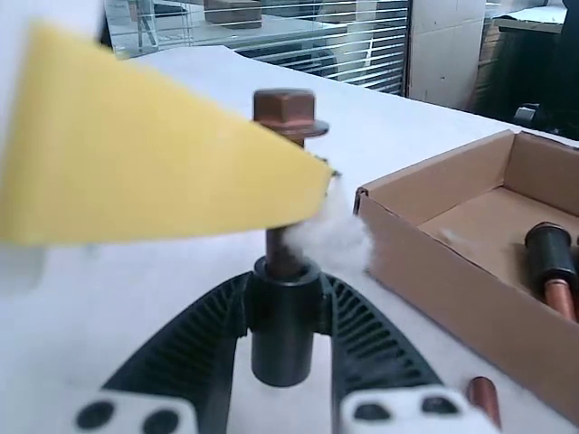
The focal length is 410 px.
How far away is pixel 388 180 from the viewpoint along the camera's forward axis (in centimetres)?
21.1

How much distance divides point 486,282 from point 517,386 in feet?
0.153

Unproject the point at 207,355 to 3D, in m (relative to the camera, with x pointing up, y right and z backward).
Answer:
(-0.031, -0.020, -0.091)

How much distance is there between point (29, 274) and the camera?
201 millimetres

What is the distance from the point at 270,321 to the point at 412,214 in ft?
0.479

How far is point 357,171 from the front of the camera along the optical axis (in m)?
0.312

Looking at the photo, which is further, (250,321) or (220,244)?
(220,244)

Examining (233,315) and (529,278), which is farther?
(529,278)

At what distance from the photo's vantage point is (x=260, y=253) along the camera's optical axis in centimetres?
22.3

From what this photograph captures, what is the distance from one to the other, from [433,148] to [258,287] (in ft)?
0.923

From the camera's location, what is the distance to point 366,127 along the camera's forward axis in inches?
15.30

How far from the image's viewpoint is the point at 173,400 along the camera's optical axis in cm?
7.6

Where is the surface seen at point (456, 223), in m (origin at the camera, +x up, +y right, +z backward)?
(-0.004, 0.097, -0.249)

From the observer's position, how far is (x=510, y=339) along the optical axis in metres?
0.150

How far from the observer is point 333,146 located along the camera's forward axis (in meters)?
0.350

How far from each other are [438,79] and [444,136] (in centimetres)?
79.8

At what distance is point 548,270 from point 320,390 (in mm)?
120

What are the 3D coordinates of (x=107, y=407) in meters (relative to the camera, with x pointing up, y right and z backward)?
(-0.034, -0.034, -0.074)

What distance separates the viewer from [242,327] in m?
0.114

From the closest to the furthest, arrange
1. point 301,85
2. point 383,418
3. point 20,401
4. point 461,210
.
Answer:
1. point 383,418
2. point 20,401
3. point 461,210
4. point 301,85

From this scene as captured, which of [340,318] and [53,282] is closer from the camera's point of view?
[340,318]

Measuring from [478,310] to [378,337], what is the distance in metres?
0.077

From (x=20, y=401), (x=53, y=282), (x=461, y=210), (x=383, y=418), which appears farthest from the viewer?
(x=461, y=210)
